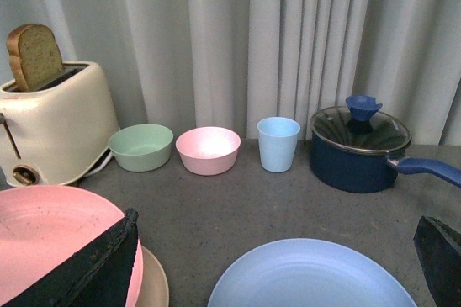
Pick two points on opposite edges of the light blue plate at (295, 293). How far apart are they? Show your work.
True span ≈ 21.1 cm
Opposite edges: (212, 293), (407, 293)
Apparent span = 407 - 212 = 195 px
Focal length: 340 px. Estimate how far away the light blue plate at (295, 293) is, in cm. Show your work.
Depth = focal length · true span / apparent span = 340 · 21.1 / 195 = 36.8 cm
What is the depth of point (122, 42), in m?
0.64
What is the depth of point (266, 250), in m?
0.41
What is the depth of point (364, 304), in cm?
37.2
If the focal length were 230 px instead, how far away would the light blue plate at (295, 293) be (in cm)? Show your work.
Depth = focal length · true span / apparent span = 230 · 21.1 / 195 = 24.9 cm
